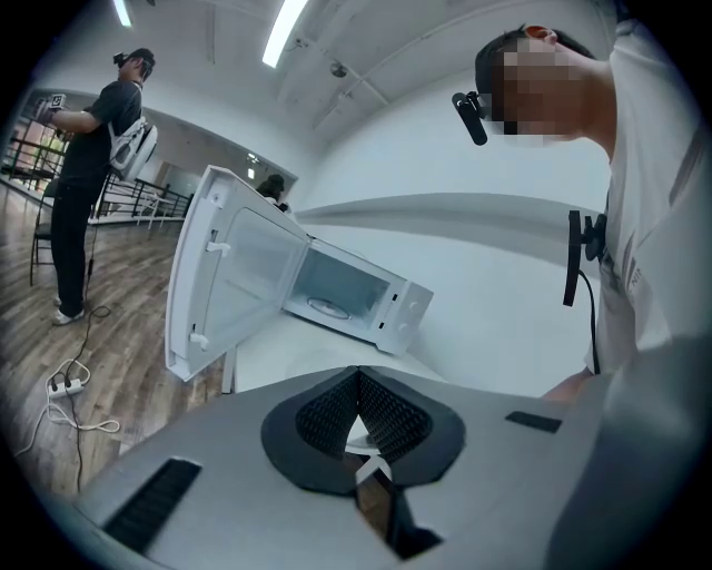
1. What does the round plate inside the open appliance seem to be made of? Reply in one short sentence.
It seems to be made of clear glass.
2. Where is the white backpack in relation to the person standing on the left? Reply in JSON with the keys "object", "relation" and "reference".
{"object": "white backpack", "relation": "on", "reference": "back of the standing person"}
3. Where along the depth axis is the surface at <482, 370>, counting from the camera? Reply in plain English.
51.3 centimeters or so.
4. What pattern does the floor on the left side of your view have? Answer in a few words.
Wood-grain planks
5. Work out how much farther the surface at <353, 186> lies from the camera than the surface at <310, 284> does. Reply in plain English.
Looks like 64.7 centimeters.
